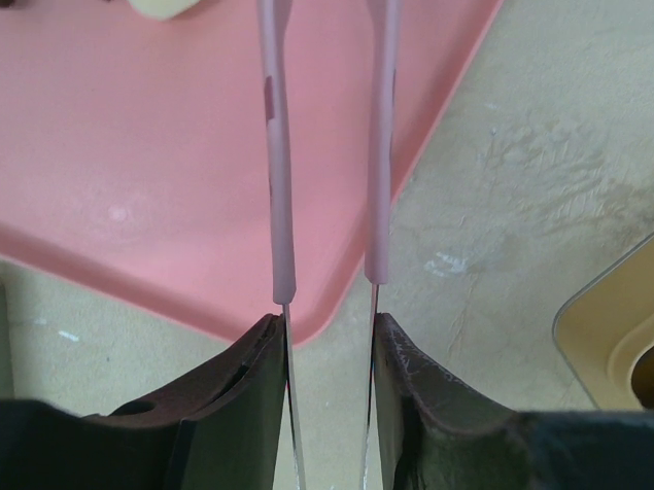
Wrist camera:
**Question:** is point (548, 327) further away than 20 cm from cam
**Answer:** yes

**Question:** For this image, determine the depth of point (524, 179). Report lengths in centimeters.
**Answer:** 22.8 cm from the camera.

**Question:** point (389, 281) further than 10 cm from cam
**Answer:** yes

